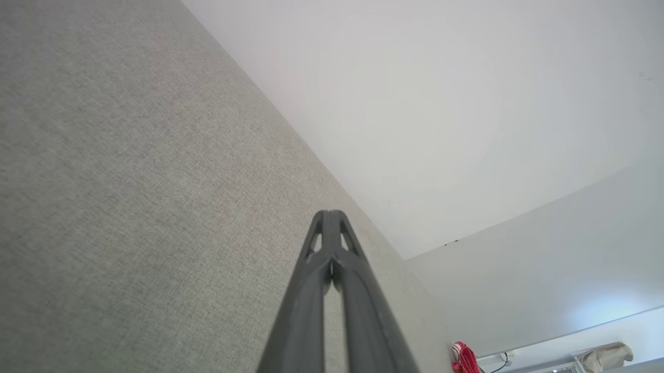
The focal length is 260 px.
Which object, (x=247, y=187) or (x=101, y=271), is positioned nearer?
(x=101, y=271)

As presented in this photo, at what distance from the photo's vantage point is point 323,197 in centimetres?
38.2

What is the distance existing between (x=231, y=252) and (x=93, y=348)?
0.10m

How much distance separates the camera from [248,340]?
181 mm

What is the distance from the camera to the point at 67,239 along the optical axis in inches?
5.05

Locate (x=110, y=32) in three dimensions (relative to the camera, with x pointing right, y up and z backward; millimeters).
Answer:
(-199, 130, -220)

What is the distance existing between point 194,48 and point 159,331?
0.32 metres

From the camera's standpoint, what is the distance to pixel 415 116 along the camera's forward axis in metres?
0.61

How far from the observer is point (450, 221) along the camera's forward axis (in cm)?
80.4

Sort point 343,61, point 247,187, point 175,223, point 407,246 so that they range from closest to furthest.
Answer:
point 175,223
point 247,187
point 343,61
point 407,246

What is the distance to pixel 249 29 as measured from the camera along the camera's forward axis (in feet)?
1.70

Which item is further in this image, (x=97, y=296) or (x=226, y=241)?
(x=226, y=241)

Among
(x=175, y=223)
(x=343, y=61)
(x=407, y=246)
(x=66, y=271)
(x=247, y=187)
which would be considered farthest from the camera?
(x=407, y=246)

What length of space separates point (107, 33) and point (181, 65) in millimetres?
70

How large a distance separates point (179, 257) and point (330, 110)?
503 mm

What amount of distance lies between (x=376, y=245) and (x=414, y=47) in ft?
1.35

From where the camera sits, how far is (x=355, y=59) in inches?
21.64

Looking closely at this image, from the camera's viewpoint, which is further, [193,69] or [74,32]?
[193,69]

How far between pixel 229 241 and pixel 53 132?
0.426ft

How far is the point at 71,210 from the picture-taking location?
13.5 cm

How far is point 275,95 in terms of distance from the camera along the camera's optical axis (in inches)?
23.24

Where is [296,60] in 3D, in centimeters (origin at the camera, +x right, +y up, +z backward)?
(-7.6, 25.4, -55.2)

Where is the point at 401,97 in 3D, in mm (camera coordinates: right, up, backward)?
(160, 186, -588)
